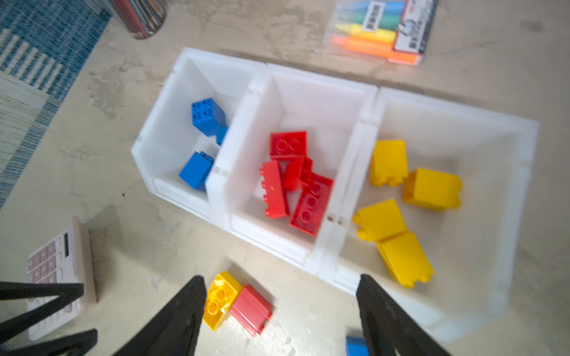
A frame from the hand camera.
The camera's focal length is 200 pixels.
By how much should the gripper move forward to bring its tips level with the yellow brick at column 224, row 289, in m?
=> 0.093 meters
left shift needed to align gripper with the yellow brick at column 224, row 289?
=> yes
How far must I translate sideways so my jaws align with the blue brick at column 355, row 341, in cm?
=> right: 7.6 centimeters
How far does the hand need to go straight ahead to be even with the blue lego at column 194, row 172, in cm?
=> 17.8 centimeters
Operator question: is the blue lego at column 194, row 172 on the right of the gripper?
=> no
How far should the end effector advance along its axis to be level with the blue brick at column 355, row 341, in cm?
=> 4.9 centimeters
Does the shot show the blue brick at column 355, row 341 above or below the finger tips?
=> below
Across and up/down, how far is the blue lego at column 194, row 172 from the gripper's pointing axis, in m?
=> left: 0.112 meters, down: 0.028 meters
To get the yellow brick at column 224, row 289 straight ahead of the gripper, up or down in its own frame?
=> down
